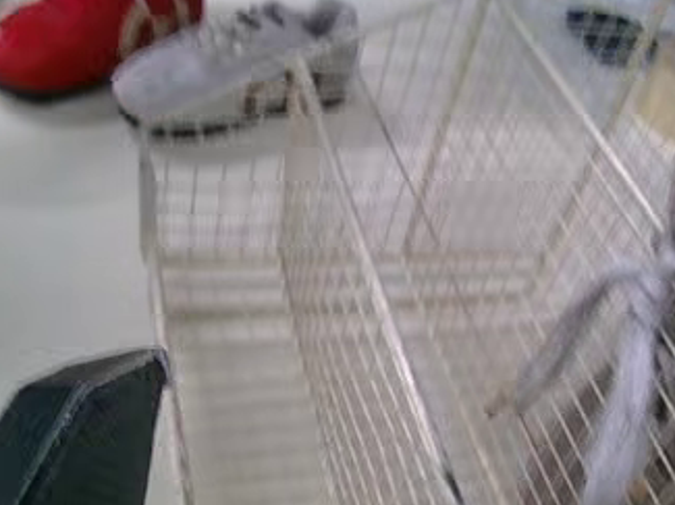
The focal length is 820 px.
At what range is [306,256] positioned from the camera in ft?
1.39

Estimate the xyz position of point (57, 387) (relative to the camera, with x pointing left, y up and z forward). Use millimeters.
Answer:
(27, -13, 79)

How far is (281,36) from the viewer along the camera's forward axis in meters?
0.53

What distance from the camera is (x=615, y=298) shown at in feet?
0.77

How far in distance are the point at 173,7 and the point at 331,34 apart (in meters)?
0.11

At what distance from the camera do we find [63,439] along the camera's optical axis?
0.232 ft

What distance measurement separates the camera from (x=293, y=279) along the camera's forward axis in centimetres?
42.3

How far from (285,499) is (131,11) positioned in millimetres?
340

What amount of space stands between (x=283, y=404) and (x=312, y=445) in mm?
26

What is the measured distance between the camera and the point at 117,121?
0.52 meters

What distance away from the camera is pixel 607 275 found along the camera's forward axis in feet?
0.77

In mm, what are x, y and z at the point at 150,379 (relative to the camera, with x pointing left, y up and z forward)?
(22, -15, 97)

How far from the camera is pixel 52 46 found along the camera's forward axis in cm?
50.4

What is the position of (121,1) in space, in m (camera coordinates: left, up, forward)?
(0.133, 0.154, 0.529)

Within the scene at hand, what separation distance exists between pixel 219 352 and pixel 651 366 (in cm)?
22.2

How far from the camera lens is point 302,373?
1.256 feet
